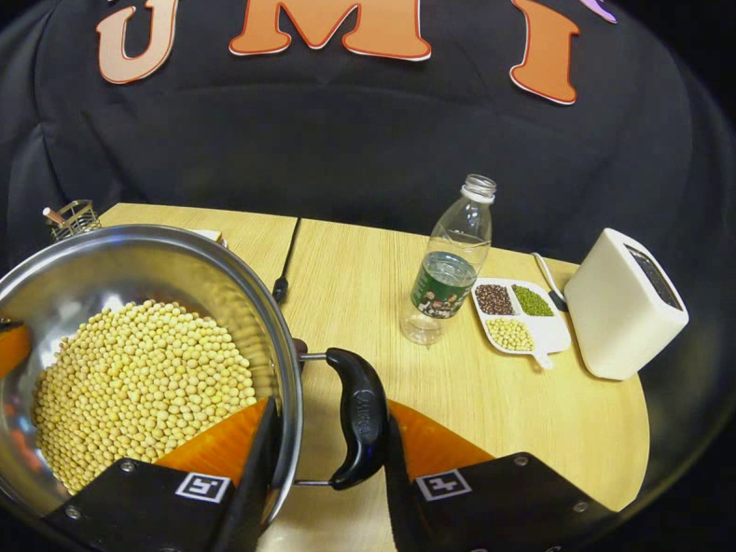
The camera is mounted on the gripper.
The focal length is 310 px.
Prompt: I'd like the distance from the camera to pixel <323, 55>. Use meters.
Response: I'd estimate 0.397 meters.

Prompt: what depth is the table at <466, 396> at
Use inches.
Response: It's roughly 12.1 inches from the lens.

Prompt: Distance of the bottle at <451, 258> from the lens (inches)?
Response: Depth: 11.1 inches.

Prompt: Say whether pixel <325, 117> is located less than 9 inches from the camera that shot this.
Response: Nope.

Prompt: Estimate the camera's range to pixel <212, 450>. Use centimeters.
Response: It's about 7.6 centimeters away.

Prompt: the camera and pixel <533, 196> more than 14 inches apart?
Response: Yep.

